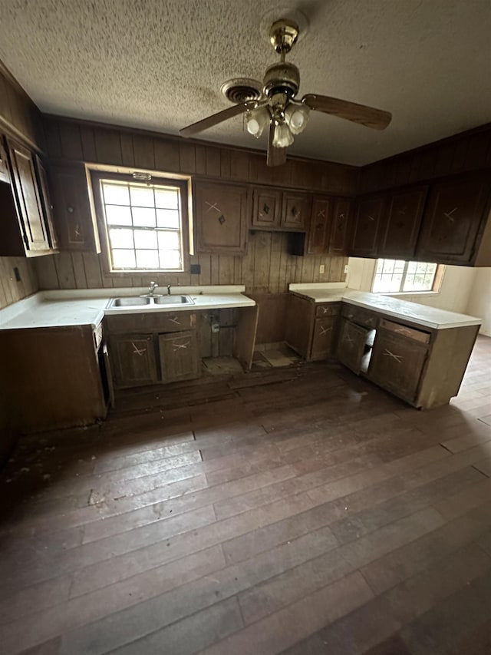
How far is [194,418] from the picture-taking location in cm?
238

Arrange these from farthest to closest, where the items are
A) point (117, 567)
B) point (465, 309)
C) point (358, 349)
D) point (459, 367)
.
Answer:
1. point (465, 309)
2. point (358, 349)
3. point (459, 367)
4. point (117, 567)

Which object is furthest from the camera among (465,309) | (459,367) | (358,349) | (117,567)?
(465,309)

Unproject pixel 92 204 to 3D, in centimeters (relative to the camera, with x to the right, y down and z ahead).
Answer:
(-148, -118, 257)

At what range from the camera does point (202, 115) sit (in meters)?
2.22

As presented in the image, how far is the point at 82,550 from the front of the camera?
1354 mm

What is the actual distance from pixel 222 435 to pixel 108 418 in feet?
3.35

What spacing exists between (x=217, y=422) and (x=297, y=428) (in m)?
0.69

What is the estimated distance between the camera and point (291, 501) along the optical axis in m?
1.64

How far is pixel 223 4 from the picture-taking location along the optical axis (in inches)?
46.5

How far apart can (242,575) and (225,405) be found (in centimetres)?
137

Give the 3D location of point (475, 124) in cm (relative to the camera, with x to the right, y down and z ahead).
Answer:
(189, -167, 220)

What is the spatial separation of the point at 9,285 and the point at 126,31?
1.86m

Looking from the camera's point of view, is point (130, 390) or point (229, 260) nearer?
point (130, 390)

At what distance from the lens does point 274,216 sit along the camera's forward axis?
3.16 m

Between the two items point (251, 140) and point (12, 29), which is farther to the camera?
point (251, 140)

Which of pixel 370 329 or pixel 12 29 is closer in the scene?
pixel 12 29

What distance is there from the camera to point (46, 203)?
225 centimetres

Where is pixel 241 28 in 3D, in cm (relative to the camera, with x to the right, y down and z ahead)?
(-2, -147, 131)

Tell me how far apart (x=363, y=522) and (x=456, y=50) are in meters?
2.65

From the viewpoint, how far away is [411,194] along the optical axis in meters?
2.85

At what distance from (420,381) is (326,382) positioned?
91cm

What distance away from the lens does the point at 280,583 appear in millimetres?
1248
